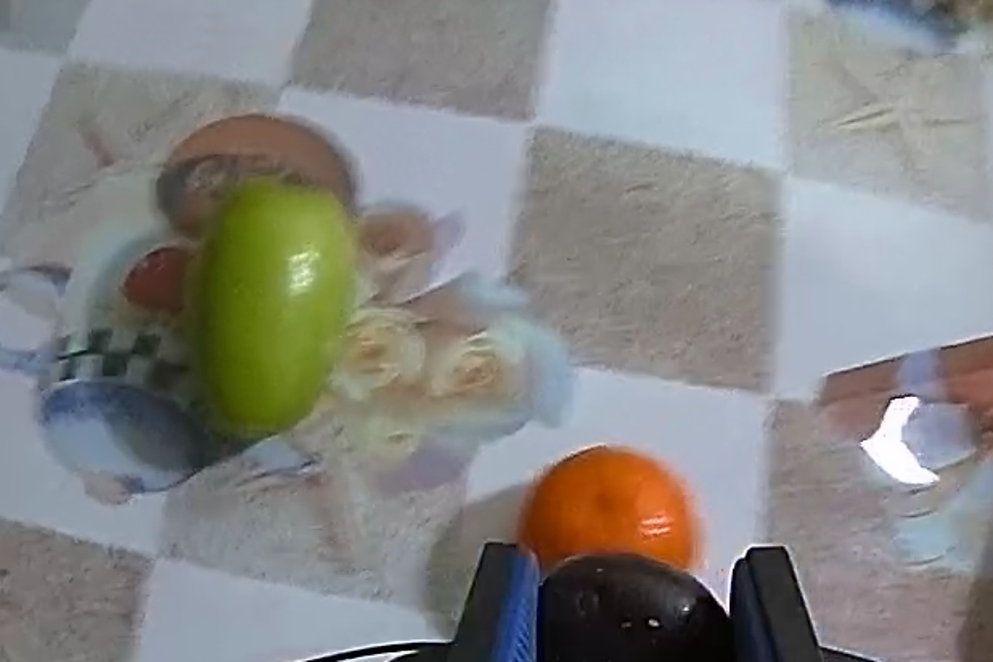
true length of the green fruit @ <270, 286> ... 5.3 cm
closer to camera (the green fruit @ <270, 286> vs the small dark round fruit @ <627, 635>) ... The small dark round fruit
